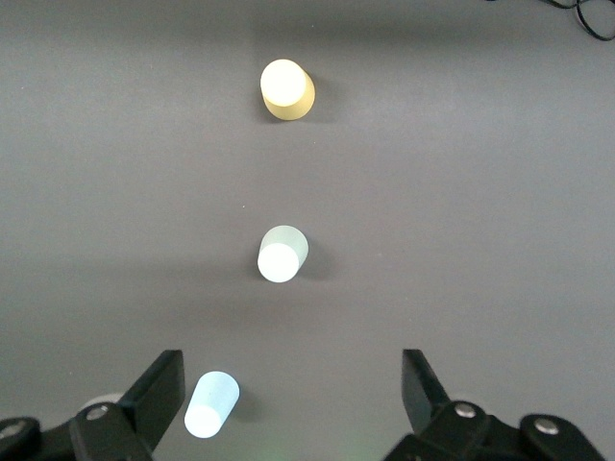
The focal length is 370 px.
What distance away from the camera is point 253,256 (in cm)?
59.8

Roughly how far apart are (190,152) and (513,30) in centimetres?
49.8

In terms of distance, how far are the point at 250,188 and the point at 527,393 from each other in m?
0.578

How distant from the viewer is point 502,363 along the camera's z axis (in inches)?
24.34

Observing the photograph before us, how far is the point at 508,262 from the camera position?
583 millimetres

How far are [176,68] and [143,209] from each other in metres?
0.221

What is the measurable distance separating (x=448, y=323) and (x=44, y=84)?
732mm

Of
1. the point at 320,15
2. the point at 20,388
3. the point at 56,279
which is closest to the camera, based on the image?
the point at 320,15

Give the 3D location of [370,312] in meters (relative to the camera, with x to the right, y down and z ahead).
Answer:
(0.099, 0.132, 0.609)

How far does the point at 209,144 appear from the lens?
56.4 centimetres

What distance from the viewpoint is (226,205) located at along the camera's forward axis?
22.92 inches

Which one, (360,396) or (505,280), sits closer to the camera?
(505,280)

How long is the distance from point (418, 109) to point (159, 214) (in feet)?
1.409

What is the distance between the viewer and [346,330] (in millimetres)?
617

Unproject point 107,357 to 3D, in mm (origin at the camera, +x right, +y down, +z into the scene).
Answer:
(-355, 220, 645)

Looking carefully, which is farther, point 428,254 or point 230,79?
point 428,254

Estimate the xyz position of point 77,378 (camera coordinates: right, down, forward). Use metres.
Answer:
(-0.414, 0.262, 0.655)

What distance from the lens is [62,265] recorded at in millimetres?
614

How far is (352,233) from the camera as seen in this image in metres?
0.584

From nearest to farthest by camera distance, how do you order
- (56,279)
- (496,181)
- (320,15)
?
(320,15) → (496,181) → (56,279)

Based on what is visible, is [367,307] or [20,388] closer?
[367,307]

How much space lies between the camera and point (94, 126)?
56.6 cm

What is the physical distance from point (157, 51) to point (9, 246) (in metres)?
0.405
